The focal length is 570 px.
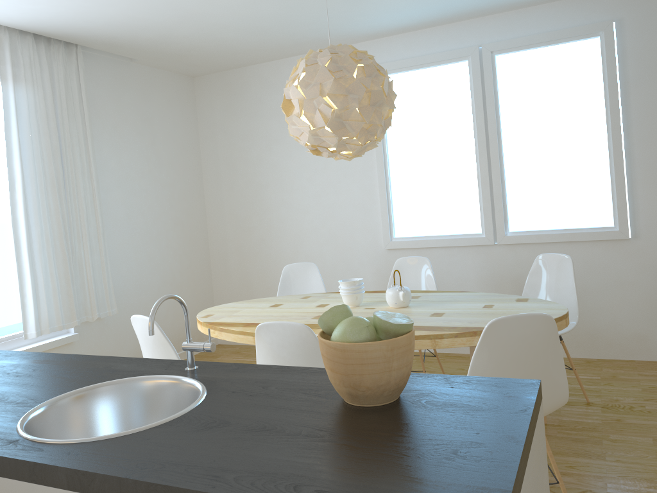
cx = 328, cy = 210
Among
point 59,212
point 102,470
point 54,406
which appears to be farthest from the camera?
point 59,212

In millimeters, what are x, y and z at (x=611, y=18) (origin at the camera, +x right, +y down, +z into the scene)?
(2051, -1392, 4112)

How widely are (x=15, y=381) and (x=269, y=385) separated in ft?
2.49

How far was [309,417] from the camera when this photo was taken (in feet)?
3.67

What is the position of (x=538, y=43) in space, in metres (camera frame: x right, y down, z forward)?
(1.59, -1.26, 4.30)

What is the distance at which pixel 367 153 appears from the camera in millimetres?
4967

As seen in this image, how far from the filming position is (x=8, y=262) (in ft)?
12.7

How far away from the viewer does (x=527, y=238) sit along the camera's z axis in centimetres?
440

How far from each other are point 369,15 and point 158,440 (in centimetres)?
371

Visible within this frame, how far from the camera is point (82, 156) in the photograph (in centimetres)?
432

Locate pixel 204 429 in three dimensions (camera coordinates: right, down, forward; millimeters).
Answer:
(-241, 426, 1104)

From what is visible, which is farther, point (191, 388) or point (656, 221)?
point (656, 221)

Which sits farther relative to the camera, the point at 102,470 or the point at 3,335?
the point at 3,335

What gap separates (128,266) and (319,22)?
8.26 feet

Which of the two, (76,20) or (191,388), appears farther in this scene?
(76,20)

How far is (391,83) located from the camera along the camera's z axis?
10.1 ft

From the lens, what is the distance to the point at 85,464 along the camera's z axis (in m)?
0.99

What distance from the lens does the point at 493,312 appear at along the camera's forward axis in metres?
2.88

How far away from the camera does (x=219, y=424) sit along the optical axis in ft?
3.69

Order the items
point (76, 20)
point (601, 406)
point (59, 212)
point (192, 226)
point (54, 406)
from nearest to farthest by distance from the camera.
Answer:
point (54, 406), point (601, 406), point (76, 20), point (59, 212), point (192, 226)

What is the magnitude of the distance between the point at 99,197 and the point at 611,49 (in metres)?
3.98

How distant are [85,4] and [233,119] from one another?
2.14 meters

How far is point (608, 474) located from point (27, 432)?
250cm
